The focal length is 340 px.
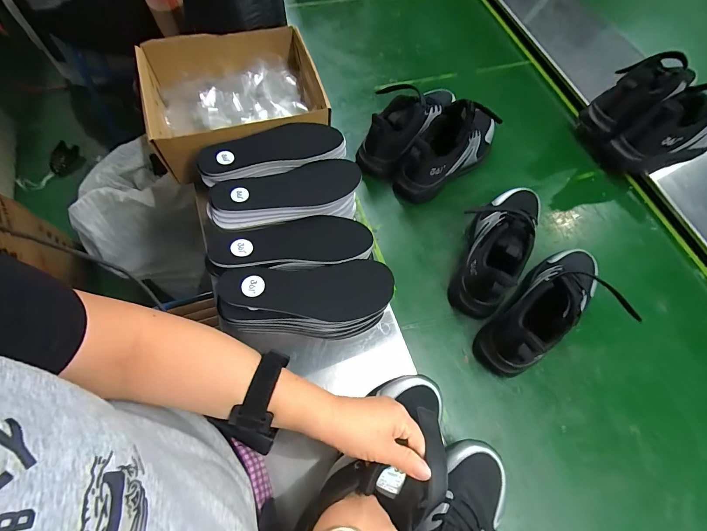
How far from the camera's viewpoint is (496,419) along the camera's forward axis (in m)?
0.457

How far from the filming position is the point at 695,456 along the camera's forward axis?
1.480 feet

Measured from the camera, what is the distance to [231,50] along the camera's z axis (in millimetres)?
560

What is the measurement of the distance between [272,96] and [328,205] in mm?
261

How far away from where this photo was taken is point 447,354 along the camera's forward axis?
50.0 centimetres

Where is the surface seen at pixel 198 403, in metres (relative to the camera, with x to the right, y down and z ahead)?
(-0.130, 0.116, 0.282)

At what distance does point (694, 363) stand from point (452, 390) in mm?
384

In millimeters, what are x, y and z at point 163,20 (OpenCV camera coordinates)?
(-362, -465, 637)

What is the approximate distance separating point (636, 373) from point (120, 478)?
2.099 ft

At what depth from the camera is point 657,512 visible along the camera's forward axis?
41.6 cm

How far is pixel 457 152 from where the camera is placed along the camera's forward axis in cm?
55.7

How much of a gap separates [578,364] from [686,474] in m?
0.172

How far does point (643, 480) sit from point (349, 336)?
42.1cm

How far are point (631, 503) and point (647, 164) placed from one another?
567mm

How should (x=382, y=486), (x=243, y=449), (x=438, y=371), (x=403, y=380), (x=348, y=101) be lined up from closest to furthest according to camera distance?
(x=382, y=486), (x=243, y=449), (x=403, y=380), (x=438, y=371), (x=348, y=101)

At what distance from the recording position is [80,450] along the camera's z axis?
0.529ft

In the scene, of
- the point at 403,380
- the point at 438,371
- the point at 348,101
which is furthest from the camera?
the point at 348,101

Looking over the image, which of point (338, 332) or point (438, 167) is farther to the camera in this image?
point (438, 167)

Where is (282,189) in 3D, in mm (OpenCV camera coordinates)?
(-99, -106, 465)

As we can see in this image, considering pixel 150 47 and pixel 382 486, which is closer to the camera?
pixel 382 486

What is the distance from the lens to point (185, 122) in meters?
0.581

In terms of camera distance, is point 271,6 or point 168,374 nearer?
point 168,374

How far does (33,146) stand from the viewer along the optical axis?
55.29 inches
